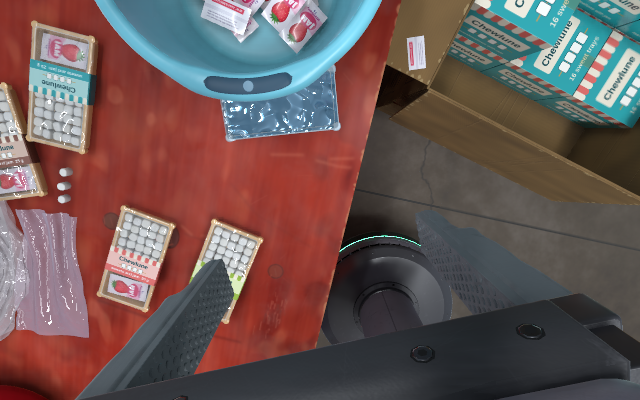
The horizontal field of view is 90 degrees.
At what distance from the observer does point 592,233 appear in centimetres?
119.8

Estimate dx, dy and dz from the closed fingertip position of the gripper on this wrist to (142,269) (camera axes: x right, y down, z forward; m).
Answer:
(-0.238, 0.061, 0.245)

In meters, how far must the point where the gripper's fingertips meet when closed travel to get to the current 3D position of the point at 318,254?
0.262

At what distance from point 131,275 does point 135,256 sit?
0.094 ft

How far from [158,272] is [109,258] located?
6.5 cm

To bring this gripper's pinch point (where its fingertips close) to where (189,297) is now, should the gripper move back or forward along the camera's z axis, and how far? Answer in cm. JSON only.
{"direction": "back", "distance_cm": 4.1}

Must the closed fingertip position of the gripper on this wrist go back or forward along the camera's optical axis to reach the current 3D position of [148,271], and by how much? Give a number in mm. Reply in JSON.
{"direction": "forward", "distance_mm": 245}

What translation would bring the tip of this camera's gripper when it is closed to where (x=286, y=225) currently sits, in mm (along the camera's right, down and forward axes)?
(-46, 3, 249)

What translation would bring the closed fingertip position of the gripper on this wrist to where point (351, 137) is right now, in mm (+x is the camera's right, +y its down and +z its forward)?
(39, -111, 223)

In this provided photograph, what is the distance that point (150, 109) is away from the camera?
1.303 feet

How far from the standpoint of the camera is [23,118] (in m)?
0.396

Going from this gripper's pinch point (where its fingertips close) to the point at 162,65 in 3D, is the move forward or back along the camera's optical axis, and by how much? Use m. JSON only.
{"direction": "forward", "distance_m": 0.096}

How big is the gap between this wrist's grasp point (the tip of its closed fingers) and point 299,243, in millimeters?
258

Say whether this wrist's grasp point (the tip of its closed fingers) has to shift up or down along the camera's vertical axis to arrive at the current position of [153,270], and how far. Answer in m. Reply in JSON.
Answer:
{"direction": "down", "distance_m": 0.063}

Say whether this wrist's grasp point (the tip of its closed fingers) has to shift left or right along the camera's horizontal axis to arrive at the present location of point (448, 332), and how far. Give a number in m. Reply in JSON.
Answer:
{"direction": "right", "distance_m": 0.025}

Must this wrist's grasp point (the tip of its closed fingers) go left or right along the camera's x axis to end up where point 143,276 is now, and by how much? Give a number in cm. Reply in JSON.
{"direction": "left", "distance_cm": 23.8}

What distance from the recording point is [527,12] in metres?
0.546

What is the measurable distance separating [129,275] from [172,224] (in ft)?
0.315

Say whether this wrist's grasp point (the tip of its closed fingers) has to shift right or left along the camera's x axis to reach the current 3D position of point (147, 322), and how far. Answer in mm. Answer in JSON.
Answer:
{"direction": "left", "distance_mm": 69}

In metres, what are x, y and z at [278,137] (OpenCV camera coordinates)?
(-0.053, -0.079, 0.406)
